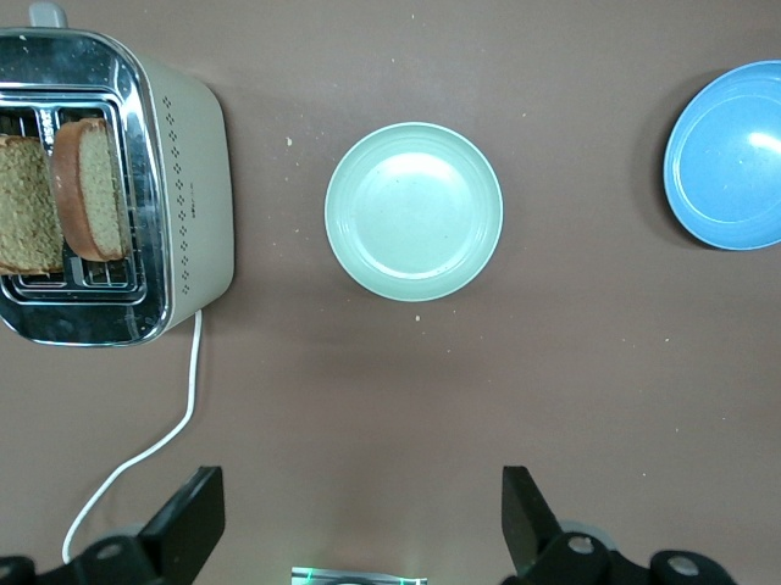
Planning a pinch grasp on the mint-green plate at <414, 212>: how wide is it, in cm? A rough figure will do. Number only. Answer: 20
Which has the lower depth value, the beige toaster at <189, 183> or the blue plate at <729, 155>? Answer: beige toaster
